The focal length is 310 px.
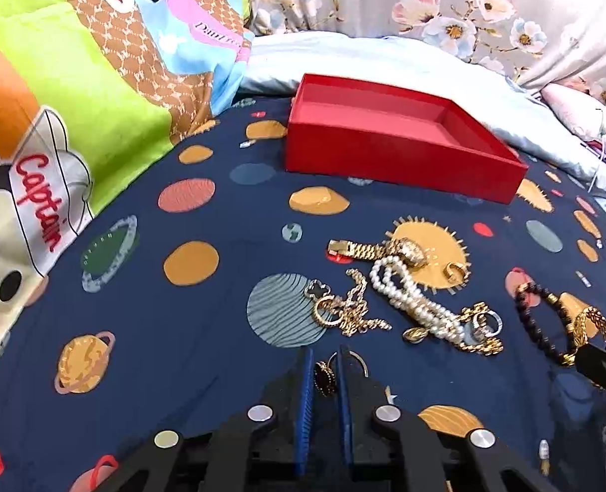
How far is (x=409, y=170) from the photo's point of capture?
0.262m

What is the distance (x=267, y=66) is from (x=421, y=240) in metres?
0.453

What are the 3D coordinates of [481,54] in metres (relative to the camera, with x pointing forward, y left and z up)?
(0.924, -0.707, 0.815)

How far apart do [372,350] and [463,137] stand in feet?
1.204

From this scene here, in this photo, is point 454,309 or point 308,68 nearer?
point 454,309

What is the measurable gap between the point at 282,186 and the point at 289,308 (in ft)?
0.402

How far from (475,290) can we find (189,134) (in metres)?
0.343

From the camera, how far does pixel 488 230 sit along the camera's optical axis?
237mm

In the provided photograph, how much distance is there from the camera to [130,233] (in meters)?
0.200

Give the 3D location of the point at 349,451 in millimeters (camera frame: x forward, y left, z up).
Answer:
(59, -10, -47)

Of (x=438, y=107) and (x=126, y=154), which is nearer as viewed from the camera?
(x=126, y=154)

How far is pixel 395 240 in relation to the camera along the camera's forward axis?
0.199 m

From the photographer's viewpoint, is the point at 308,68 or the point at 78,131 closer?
the point at 78,131

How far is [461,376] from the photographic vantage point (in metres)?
0.137

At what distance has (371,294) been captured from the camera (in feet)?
0.581

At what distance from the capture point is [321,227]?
217 millimetres

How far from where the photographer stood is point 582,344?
0.460 feet

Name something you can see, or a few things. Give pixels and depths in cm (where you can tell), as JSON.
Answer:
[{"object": "gold watch", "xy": [383, 249], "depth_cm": 20.2}, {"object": "navy planet bedspread", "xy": [204, 349], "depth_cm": 14.1}, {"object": "gold ring", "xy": [330, 373]}, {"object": "open red box", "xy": [398, 149], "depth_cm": 24.9}]
